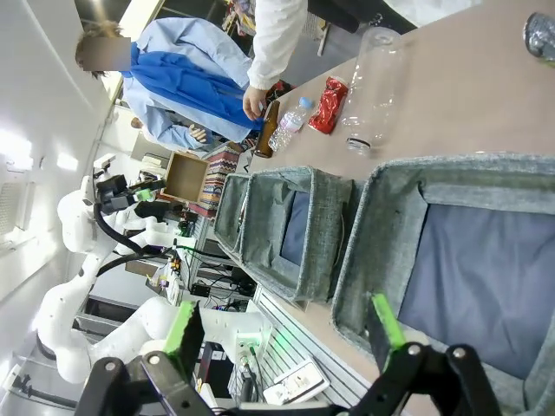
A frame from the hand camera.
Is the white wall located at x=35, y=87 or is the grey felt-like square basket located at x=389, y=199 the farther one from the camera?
the white wall
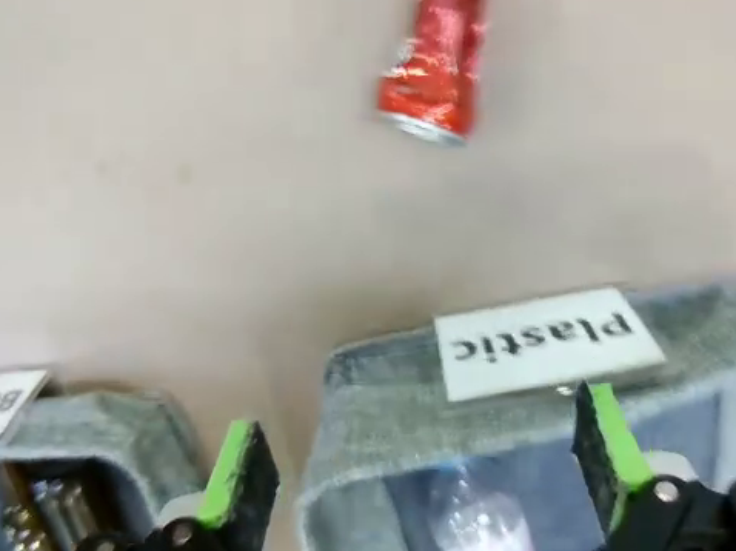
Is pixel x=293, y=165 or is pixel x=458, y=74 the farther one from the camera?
pixel x=293, y=165
